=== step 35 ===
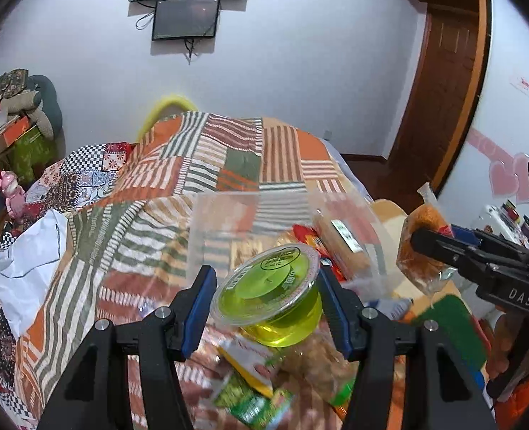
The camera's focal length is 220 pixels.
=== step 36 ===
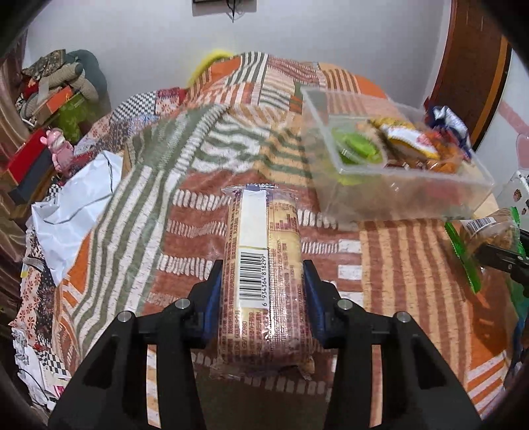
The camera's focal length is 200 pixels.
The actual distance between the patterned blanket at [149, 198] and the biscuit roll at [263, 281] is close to 0.177 meters.
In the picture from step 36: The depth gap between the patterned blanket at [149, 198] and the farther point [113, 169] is 0.221 meters.
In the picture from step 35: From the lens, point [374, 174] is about 2.014 meters away.
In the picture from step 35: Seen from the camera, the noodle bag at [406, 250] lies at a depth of 0.138 meters.
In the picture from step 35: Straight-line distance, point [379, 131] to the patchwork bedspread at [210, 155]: 2.084 meters.
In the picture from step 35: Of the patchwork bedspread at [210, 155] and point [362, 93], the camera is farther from point [362, 93].
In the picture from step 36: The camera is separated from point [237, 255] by 0.100 meters.
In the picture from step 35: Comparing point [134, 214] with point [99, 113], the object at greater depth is point [99, 113].
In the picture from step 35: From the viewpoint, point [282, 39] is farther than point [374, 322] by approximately 1.093 meters.
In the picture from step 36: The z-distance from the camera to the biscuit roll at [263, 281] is 0.093 meters.
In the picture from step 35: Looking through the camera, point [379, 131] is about 1.962 meters away.
